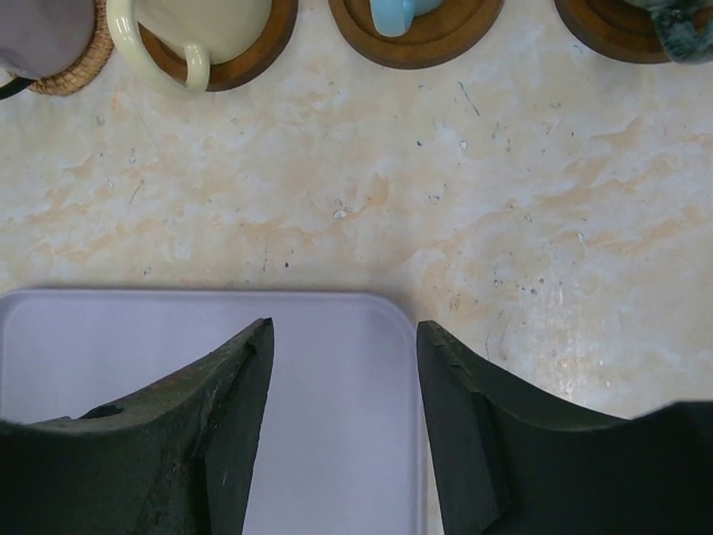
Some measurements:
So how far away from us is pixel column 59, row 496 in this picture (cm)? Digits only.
4.5
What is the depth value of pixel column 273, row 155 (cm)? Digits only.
27.9
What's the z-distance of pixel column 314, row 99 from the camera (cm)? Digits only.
27.5
